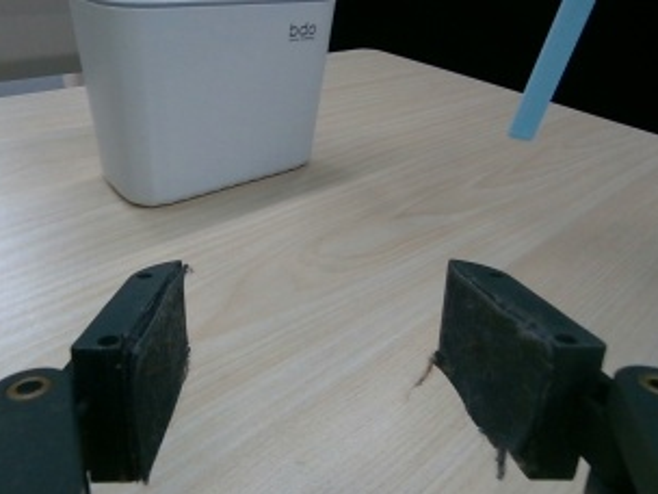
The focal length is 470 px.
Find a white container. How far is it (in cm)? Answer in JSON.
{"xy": [204, 68], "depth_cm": 24.5}
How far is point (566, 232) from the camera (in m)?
0.29
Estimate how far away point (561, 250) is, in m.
0.28
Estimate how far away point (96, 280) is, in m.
0.22
